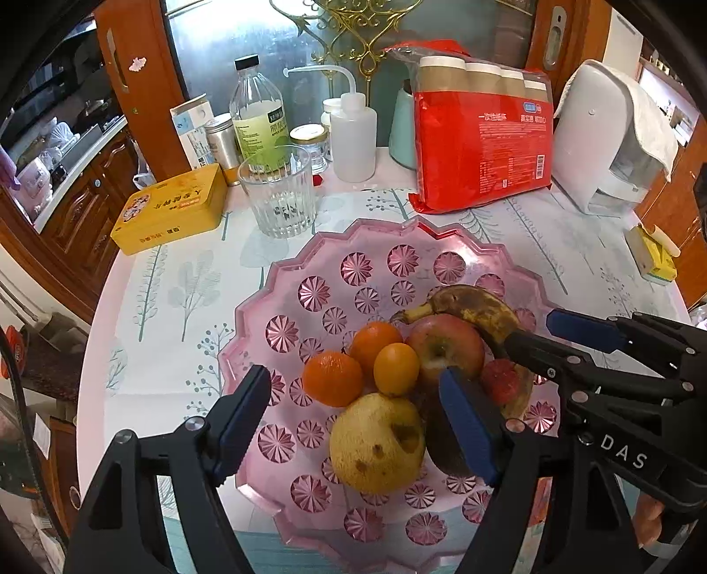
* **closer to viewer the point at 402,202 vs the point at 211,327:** point at 211,327
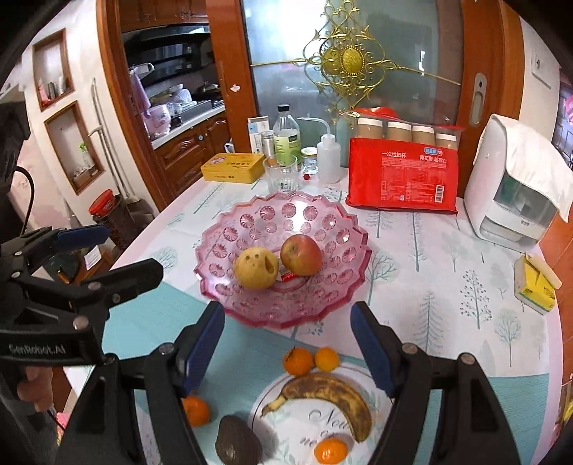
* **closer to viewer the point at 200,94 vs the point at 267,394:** point at 267,394
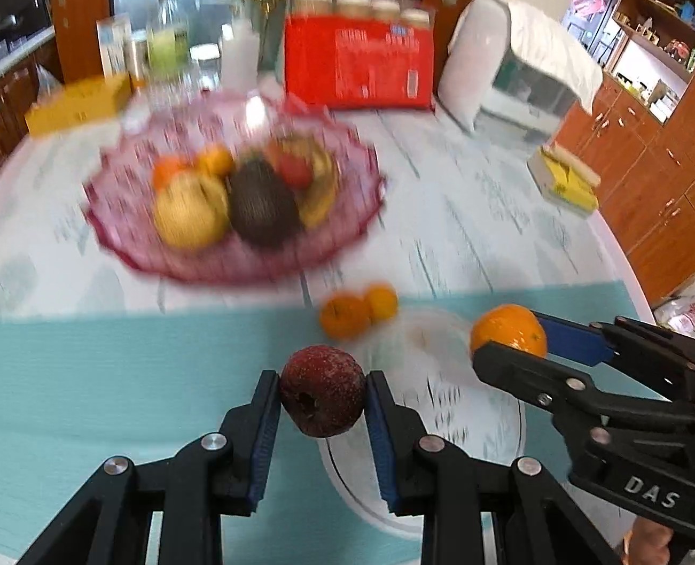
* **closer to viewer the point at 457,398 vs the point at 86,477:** point at 86,477
